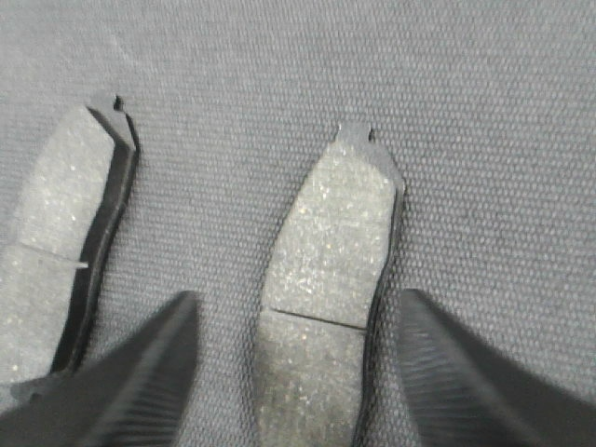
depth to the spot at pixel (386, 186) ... 13.7 cm
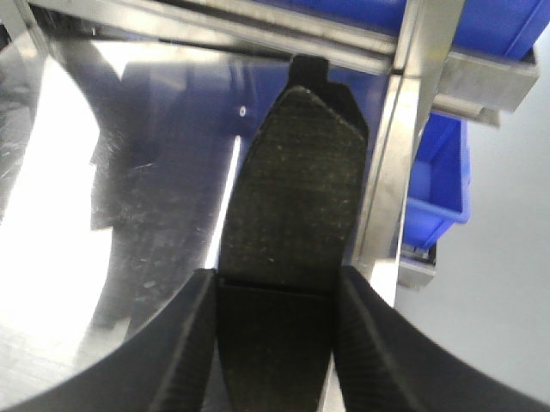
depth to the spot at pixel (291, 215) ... 11.2 cm
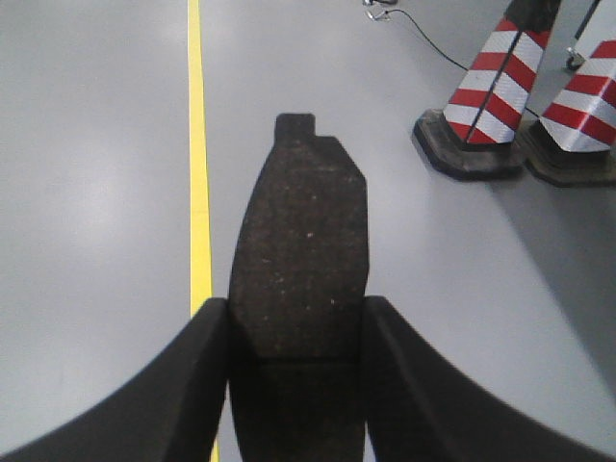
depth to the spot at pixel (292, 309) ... 12.9 cm
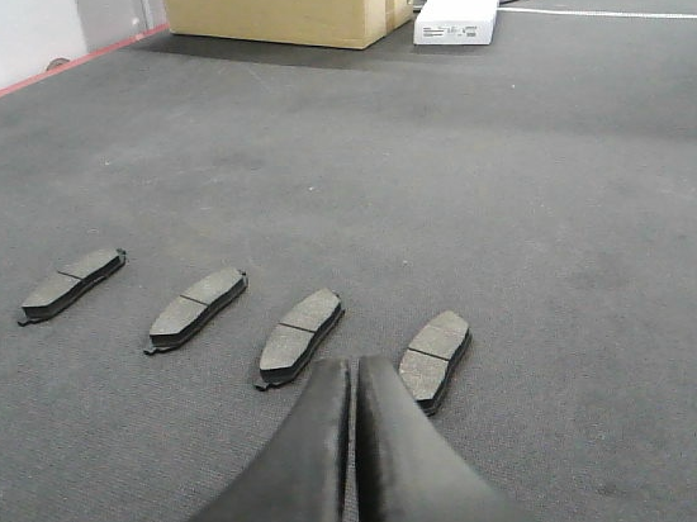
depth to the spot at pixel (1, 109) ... 99.4 cm
